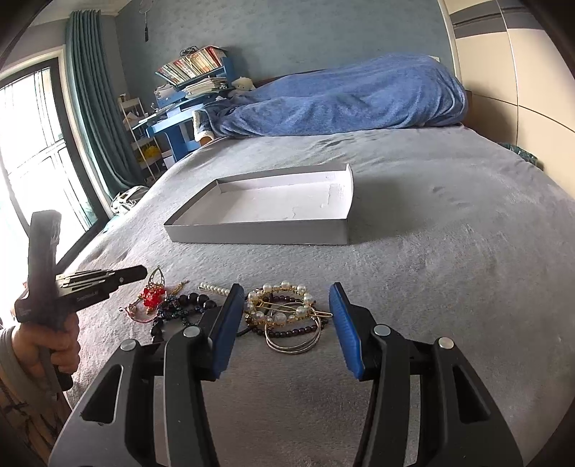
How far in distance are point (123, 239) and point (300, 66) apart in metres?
1.745

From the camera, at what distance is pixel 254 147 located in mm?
829

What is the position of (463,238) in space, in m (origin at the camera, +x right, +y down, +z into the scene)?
(0.228, 0.003, 0.215)

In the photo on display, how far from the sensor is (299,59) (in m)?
1.345

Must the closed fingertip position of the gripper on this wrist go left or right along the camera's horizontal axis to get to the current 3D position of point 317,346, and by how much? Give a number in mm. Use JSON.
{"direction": "right", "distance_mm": 26}

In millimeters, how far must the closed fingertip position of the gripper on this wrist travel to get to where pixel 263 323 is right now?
80

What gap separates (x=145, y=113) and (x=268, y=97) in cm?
152.5

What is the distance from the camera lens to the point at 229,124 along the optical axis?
1015 millimetres

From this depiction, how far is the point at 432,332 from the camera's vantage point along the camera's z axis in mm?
141

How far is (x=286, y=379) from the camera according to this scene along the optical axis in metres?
0.145

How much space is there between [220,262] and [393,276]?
0.211 metres

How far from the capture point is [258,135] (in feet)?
3.373

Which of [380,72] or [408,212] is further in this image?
[380,72]

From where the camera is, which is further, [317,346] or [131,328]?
[131,328]

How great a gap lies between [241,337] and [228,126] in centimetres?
108.5

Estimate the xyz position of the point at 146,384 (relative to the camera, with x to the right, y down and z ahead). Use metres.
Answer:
(-0.051, 0.056, 0.056)

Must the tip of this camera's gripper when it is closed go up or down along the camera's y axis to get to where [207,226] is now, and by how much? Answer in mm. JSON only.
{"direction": "up", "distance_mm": 50}

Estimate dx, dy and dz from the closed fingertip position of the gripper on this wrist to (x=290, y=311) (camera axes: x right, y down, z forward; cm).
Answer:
(0.4, 3.5, 7.1)

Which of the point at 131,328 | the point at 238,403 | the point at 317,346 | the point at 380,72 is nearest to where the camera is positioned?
the point at 238,403

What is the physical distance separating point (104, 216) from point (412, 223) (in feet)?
7.873

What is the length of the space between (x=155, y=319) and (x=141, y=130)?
233.4cm

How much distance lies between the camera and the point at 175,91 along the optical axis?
4.771 feet

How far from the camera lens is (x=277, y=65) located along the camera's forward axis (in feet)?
4.615

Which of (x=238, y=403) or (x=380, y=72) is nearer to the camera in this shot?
(x=238, y=403)

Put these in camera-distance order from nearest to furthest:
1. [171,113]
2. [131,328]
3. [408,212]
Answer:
[131,328]
[408,212]
[171,113]

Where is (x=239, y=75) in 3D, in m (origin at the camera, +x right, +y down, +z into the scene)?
(-0.382, -1.358, 1.493)

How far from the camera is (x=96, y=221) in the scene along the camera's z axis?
1559 mm
